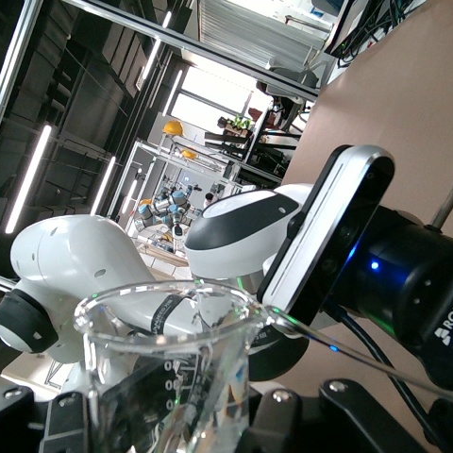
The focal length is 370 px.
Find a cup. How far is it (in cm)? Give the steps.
Position in the image: (166, 343)
Edge pixels: (86, 366), (247, 366)
Span in pixels = 247 − 86 = 161 px
True span ≈ 4.8 cm
Distance = focal length × true span ÷ span in pixels = 370 × 4.8 ÷ 161 = 11.0 cm
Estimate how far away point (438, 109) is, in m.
0.530
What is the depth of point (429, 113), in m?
0.548
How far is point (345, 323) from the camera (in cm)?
21.5
